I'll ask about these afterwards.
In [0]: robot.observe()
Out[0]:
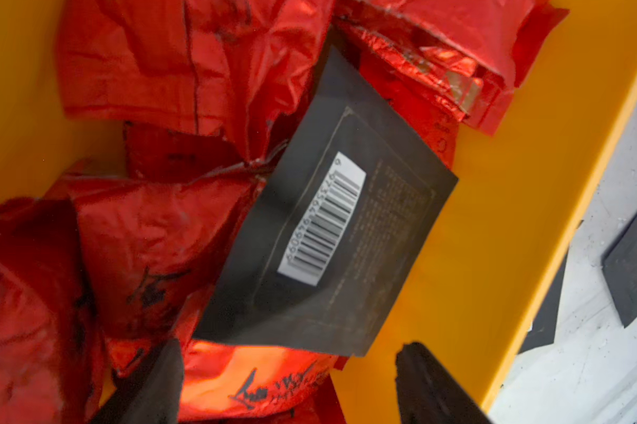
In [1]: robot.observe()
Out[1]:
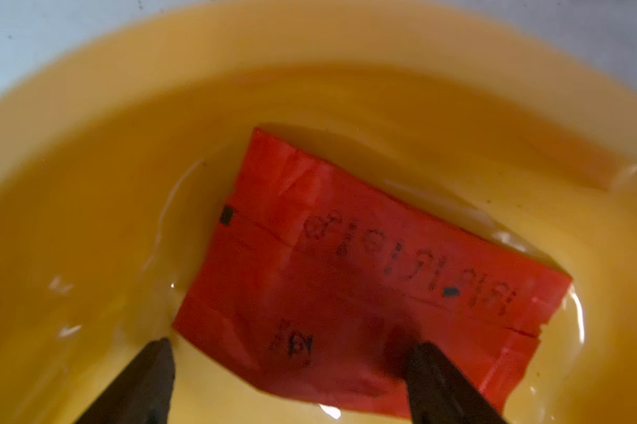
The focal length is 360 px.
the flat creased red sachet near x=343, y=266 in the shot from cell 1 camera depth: 8.7cm
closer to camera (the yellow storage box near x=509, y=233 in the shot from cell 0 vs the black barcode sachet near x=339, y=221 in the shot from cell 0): the black barcode sachet
